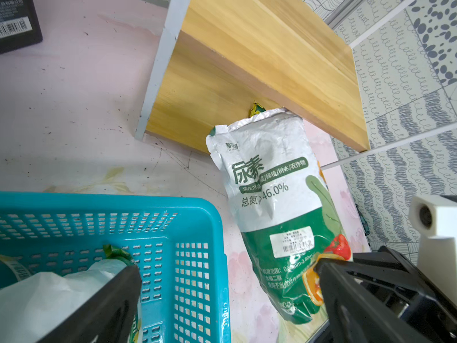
the shelf at pixel (257, 59) z-depth (m): 0.194
measured depth of the teal basket at pixel (197, 208) (m): 0.229
the fertilizer bag at pixel (274, 190) width, estimated (m): 0.094
the fertilizer bag at pixel (274, 190) depth value (m): 0.182
